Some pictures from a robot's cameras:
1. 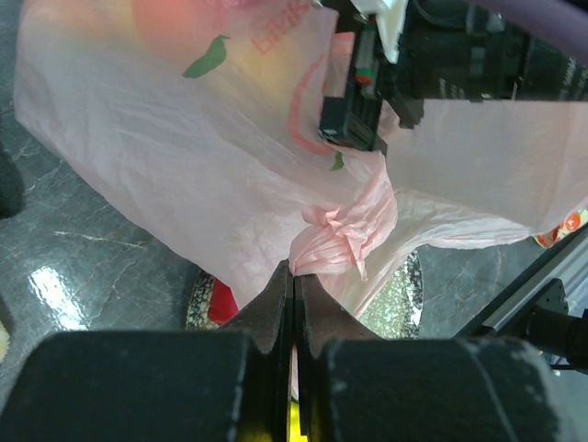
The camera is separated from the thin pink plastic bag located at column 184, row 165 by 26.7 centimetres.
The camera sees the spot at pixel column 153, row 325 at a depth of 30.9 centimetres.
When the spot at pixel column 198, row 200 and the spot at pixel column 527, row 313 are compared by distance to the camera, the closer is the spot at pixel column 198, row 200.
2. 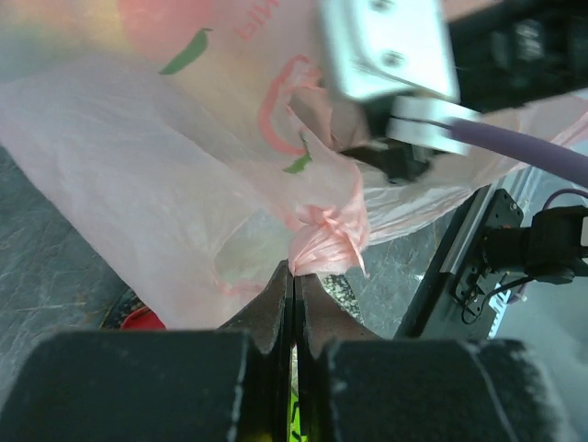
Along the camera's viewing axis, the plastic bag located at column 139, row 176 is 30.1 centimetres out.
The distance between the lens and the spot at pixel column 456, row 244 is 51.5 centimetres.
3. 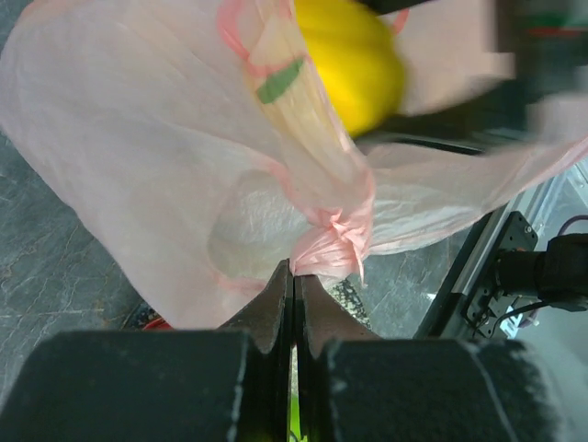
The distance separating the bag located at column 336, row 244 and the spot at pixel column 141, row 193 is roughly 23.6 centimetres.
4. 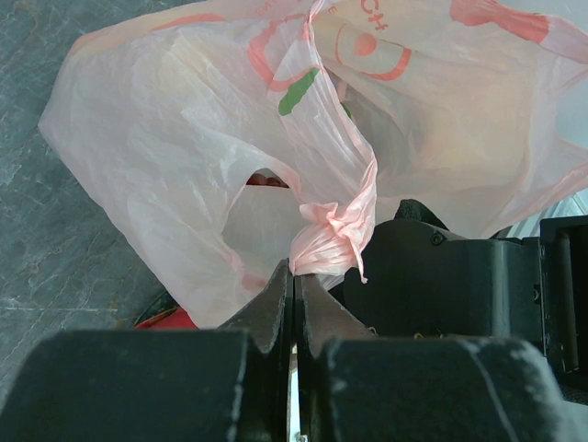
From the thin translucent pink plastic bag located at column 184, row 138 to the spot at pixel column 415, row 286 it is 19.0 centimetres.
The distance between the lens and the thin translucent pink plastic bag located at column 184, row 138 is 25.5 centimetres.
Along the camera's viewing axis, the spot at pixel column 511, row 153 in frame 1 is 27.5 centimetres out.
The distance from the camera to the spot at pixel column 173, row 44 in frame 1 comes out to 26.4 centimetres.
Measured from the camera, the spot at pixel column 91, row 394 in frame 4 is 3.0 centimetres away.
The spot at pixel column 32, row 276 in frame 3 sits 28.6 centimetres from the camera.
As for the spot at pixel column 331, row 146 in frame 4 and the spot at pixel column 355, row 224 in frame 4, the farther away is the spot at pixel column 331, row 146 in frame 4.
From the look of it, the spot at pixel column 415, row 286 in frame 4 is 14.3 centimetres from the camera.
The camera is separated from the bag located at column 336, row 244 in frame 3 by 12.9 centimetres.
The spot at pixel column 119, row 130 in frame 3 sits 30.1 centimetres from the camera.
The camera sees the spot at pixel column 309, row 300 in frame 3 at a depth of 10.1 centimetres.
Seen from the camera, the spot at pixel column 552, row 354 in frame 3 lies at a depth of 58.2 centimetres.
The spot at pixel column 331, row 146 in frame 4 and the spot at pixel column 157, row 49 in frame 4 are 16.4 centimetres apart.
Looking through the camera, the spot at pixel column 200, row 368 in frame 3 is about 3.2 centimetres away.
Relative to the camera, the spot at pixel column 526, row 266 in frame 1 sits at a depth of 56.4 centimetres.
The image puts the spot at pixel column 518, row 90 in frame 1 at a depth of 18.2 centimetres.
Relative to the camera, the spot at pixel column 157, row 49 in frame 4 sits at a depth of 25.6 centimetres.
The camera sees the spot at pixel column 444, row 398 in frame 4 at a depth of 3.0 centimetres.
